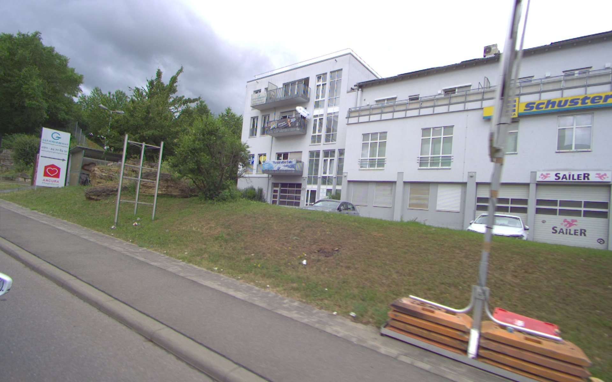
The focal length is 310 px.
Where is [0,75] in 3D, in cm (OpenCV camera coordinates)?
(-3071, -1192, 3147)

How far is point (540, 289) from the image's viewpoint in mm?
4734

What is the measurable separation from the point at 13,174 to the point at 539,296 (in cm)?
3527

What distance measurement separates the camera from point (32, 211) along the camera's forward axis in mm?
9952

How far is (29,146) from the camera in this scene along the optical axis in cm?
2745

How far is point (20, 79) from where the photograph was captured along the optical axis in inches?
1199

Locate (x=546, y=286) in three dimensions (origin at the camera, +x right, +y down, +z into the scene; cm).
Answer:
(365, 127, 480)

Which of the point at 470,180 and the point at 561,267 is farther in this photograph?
the point at 470,180

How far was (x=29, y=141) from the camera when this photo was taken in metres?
27.8

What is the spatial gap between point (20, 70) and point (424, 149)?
4143cm

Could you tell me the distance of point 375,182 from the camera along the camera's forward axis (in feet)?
85.5

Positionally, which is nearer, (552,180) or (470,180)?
(552,180)

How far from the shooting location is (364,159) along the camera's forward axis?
87.4 feet

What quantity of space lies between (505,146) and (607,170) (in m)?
19.8

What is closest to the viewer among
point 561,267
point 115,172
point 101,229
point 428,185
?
point 561,267

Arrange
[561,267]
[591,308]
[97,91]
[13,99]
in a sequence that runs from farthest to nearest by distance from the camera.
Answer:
1. [97,91]
2. [13,99]
3. [561,267]
4. [591,308]

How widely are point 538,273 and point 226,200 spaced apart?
26.9ft

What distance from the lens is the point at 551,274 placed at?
16.4 feet

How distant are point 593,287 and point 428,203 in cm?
1922

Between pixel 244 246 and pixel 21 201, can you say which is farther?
pixel 21 201

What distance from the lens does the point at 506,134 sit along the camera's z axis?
337 cm

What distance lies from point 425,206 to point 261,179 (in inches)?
778

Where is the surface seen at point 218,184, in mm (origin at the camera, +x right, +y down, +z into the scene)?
(-2897, -467, 10198)
